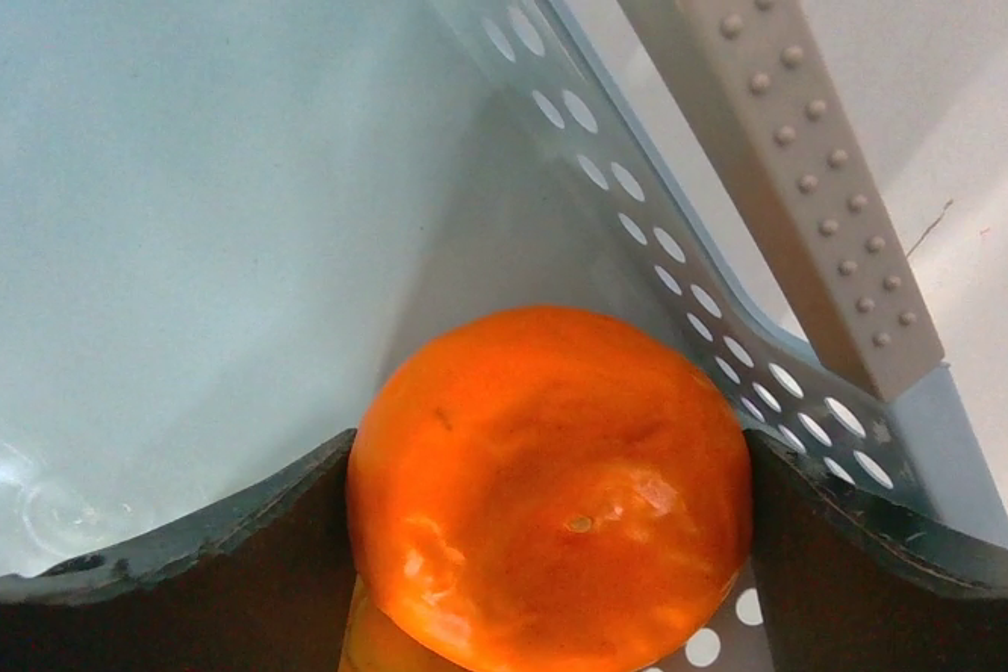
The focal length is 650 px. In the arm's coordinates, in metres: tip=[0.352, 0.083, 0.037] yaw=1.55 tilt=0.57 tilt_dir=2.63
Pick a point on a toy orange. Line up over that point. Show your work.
Toy orange: at (553, 485)
Where the gripper would land: (555, 440)
Gap right in the image ≈ -0.012 m
Gap up in the image ≈ 0.015 m, ignoring height (the point only appears below the landing spot because of the viewpoint)
Image right, in the arm's axes = (cos(yaw), sin(yaw)) = (cos(1.55), sin(1.55)) = (0.021, 1.000)
Image up, in the arm's axes = (-sin(yaw), cos(yaw)) = (-1.000, 0.021)
Move = gap right * image right + gap up * image up = -0.012 * (0.021, 1.000) + 0.015 * (-1.000, 0.021) = (-0.015, -0.012) m
Target = tip + move = (0.352, 0.083) + (-0.015, -0.012) = (0.337, 0.071) m
Distance to move = sqrt((-0.015)^2 + (-0.012)^2) = 0.019 m
Lined up already (within 0.02 m)? 0.019 < 0.02, so yes
